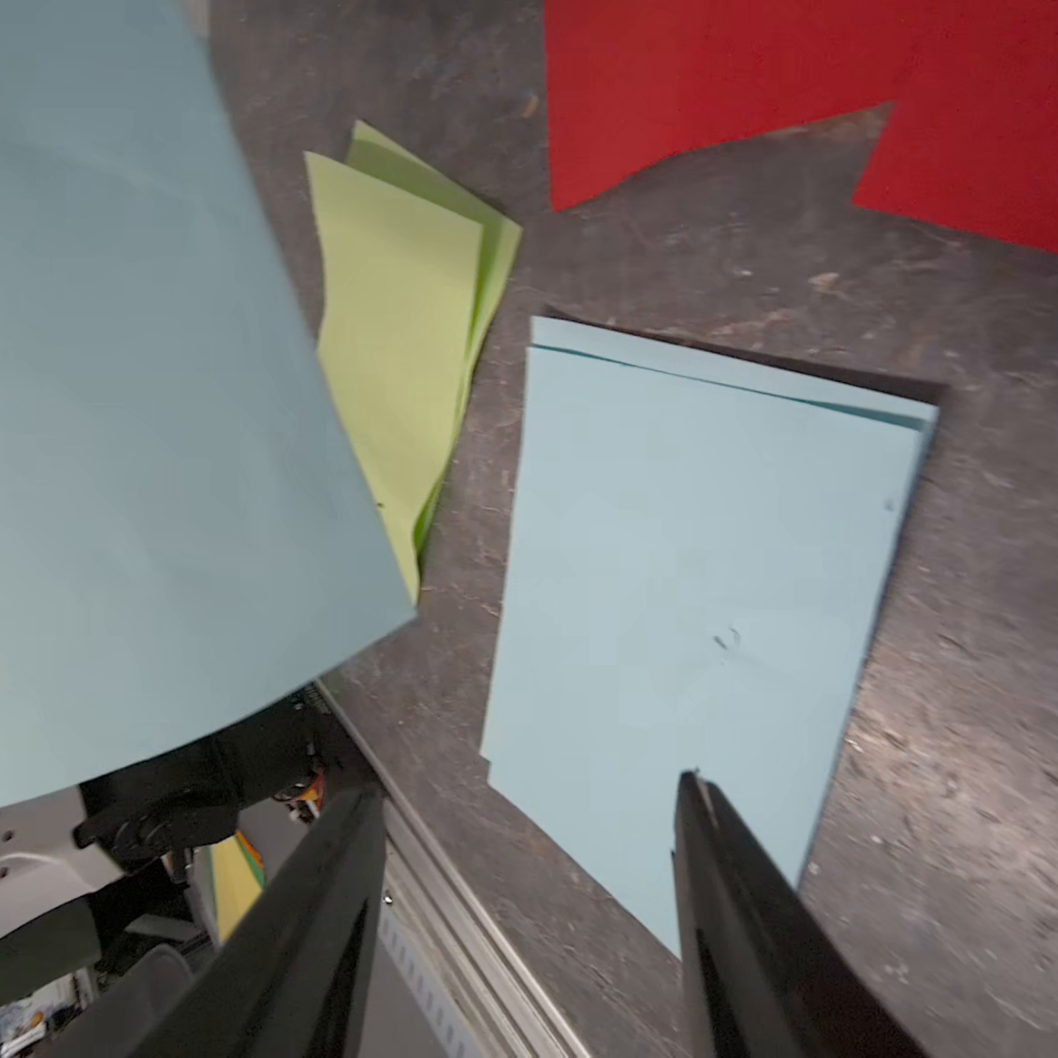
Give me a length estimate for the blue paper at (716, 479). Roughly is fine.
It's 22 cm long.
What distance is the blue paper at (716, 479) from the camera at? Roughly is fine.
It's roughly 21 cm from the lens.
